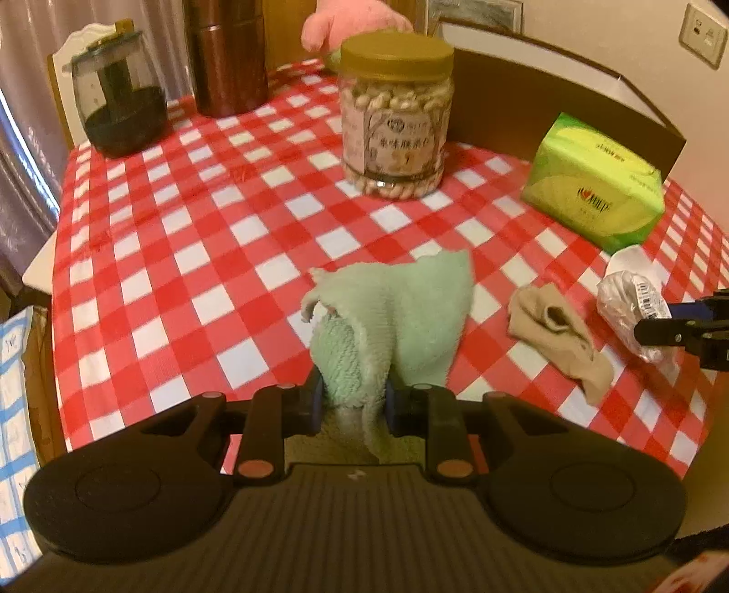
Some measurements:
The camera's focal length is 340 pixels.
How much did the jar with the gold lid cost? The photo doesn't show what the jar cost, so I can't tell.
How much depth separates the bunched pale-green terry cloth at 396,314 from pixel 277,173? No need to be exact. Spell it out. Seventeen centimetres
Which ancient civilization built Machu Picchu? The Inca built Machu Picchu in the 15th century.
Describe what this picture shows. A black gripper is at a pale green cloth on a table with a red and white checked cover, with a jar, a green and yellow package, a beige cloth and other items around it.
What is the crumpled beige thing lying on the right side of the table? A small piece of cloth
